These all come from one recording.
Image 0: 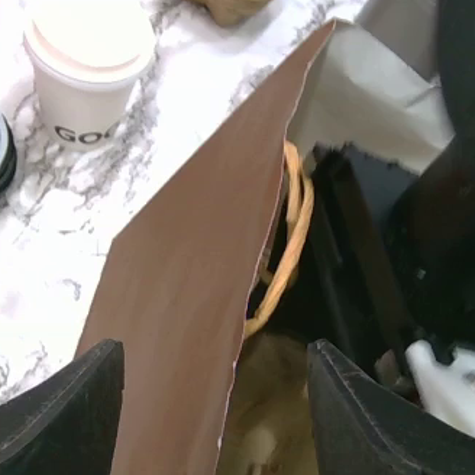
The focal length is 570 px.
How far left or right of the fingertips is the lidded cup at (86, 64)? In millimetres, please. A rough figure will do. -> 93 to the left
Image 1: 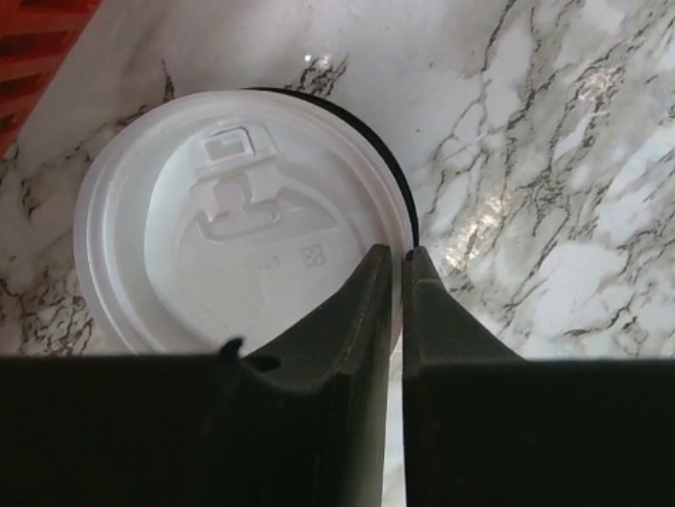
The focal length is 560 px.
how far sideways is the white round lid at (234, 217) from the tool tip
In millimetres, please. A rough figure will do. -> 52 to the left
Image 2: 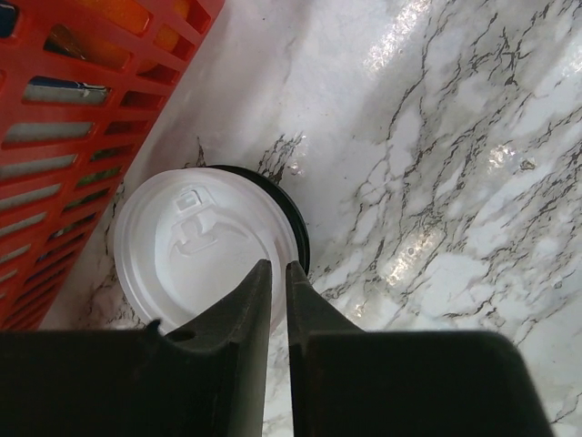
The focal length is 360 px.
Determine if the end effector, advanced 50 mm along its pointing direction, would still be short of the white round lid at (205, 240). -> no
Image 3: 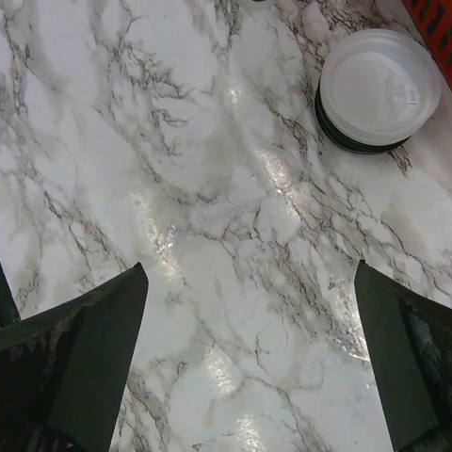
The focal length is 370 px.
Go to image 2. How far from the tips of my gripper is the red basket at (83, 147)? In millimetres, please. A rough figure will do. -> 89
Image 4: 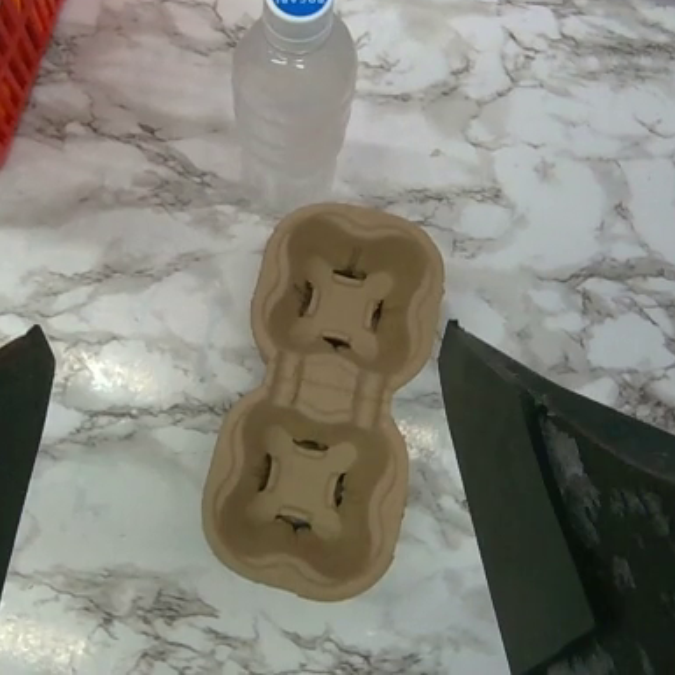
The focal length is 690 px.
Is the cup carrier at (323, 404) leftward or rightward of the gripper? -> right
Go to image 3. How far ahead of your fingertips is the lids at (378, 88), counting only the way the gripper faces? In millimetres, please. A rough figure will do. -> 195
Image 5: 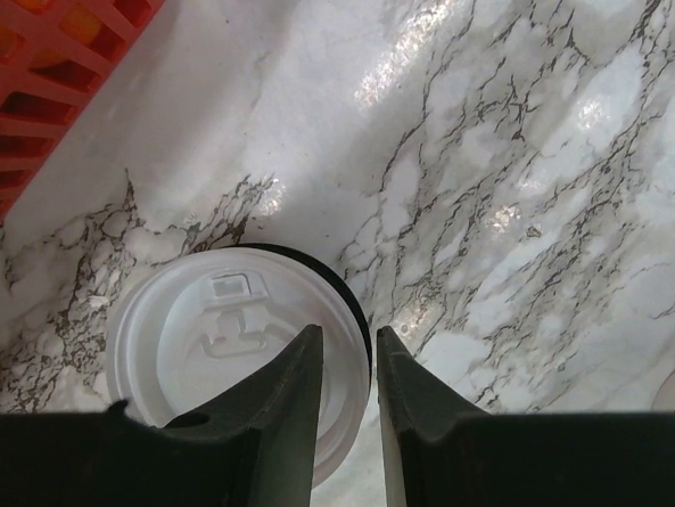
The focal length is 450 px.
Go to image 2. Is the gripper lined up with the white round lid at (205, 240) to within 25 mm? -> no
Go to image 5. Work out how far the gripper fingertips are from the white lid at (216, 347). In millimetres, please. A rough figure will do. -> 72
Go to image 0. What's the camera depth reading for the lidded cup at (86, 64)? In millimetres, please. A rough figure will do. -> 374
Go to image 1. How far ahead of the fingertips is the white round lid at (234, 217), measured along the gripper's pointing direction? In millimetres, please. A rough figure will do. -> 22
